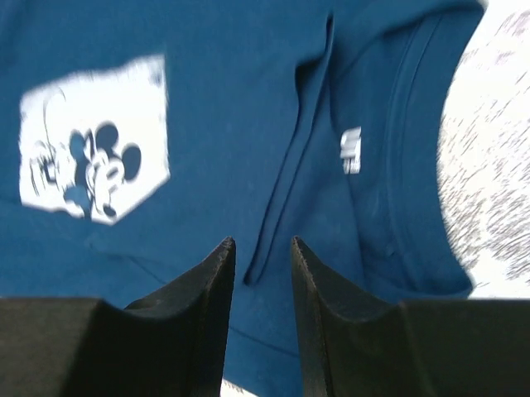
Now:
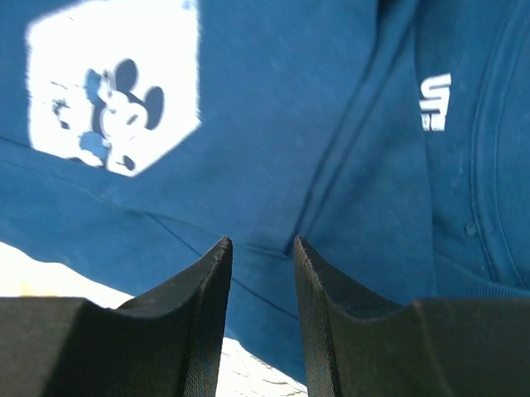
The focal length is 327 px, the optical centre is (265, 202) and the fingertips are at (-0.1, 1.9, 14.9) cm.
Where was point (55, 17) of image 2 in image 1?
[48, 91]
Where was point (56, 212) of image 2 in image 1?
[42, 260]
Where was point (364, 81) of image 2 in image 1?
[295, 136]
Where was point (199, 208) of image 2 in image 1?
[171, 248]
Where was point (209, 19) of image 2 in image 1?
[174, 87]
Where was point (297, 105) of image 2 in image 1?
[246, 157]
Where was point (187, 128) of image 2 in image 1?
[158, 179]
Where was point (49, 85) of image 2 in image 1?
[38, 146]
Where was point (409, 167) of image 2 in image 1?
[337, 202]
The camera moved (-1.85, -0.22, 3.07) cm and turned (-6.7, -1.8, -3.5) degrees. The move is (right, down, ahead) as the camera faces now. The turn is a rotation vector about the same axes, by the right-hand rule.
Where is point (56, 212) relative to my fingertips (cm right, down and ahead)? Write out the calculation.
Same point in image 1: (42, 260)
Lens distortion: small
Without the rotation = (42, 260) rotated by (6.7, 1.8, 3.5) degrees = (57, 208)
Parallax in y = 208 - 212 = -4 px, too small to triangulate
Depth by eye: about 26.6 cm
Right of the camera: about -17.2 cm
Down from the camera: about 0.8 cm
Offset = (right, down, depth) - fingertips = (-17.2, 0.8, 26.6) - (-0.1, 1.9, 14.9) = (-17.1, -1.1, 11.7) cm
Between the fingers? no
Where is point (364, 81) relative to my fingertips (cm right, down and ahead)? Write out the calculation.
Same point in image 1: (295, 136)
Lens distortion: small
Without the rotation = (295, 136) rotated by (6.7, 1.8, 3.5) degrees = (312, 97)
Parallax in x = 312 - 364 = -52 px
Pixels from centre = 312 - 265 = 47 px
Depth = (focal length * move right - pixels from centre * move ahead) / parallax = (327 * (-1.85) - 47 * 3.07) / (-52) = (-604.95 - 144.29) / (-52) = -749.24 / (-52) = 14.4 cm
Right of the camera = (x - centre x) * depth / focal length = (364 - 265) * 14.4 / 327 = 4.4 cm
Down from the camera = (y - centre y) * depth / focal length = (81 - 202) * 14.4 / 327 = -5.3 cm
Offset = (right, down, depth) - fingertips = (4.4, -5.3, 14.4) - (-0.1, 1.9, 14.9) = (4.5, -7.2, -0.5) cm
Between the fingers? no
